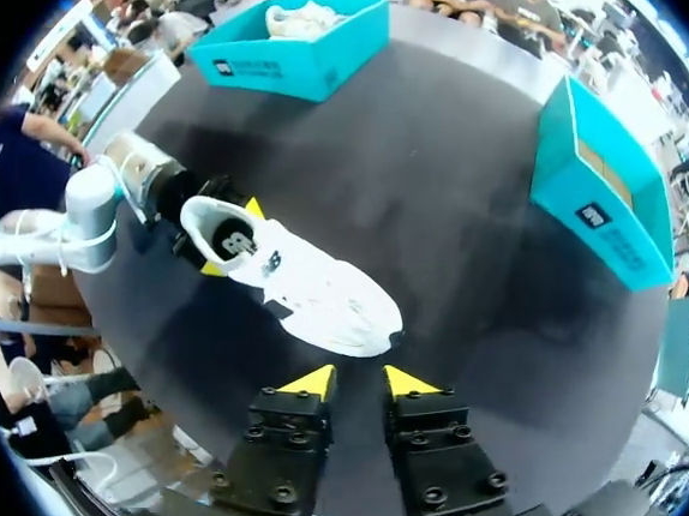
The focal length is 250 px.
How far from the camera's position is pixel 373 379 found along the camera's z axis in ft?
0.990

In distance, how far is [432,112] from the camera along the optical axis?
1.286ft

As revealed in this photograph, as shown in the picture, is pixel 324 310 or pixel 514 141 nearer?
pixel 324 310

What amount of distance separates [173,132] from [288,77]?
1.046 ft

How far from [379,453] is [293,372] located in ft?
0.562

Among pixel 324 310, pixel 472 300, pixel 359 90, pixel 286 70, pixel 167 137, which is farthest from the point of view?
pixel 167 137

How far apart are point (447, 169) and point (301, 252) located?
0.874 feet

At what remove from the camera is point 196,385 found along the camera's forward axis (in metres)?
0.316

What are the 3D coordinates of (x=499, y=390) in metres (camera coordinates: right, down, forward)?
(0.225, 0.191, 0.279)

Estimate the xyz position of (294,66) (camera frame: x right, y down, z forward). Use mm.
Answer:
(-92, -338, 344)

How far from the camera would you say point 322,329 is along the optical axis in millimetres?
258

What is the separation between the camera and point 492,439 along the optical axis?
0.259 metres

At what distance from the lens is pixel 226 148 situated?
1.353 ft

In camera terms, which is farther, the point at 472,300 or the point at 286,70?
the point at 286,70

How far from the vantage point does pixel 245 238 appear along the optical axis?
0.315 m

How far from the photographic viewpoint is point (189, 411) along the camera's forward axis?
0.306m

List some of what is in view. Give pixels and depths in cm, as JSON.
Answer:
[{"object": "shoe", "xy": [306, 287], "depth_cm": 25.3}]

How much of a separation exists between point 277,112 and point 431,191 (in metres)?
0.326
